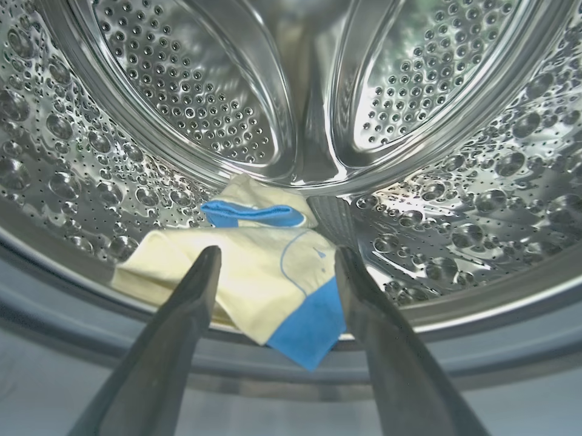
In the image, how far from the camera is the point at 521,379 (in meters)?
0.128

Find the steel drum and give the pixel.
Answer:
(71, 169)

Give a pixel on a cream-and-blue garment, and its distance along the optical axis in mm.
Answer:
[259, 273], 163 mm

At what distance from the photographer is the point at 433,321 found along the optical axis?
0.164 metres

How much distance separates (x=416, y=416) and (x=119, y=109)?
0.366 m

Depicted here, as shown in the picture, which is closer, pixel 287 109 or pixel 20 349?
pixel 20 349

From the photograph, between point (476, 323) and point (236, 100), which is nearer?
point (476, 323)

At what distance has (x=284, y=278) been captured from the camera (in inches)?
6.47

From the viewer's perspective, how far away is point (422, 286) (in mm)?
256

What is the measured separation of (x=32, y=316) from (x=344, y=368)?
0.140 metres

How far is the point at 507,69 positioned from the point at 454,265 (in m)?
0.209

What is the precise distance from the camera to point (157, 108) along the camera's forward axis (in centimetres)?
34.1

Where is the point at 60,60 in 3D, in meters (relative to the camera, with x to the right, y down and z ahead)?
(-0.216, -0.148, 0.260)

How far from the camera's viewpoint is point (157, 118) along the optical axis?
347 mm

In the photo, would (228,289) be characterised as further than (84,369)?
Yes

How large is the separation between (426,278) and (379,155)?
0.556 feet

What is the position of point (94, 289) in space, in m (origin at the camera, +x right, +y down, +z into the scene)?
(-0.090, 0.033, 0.134)

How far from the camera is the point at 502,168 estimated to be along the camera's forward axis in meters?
0.269

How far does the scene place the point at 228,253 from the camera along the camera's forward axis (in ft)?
0.538
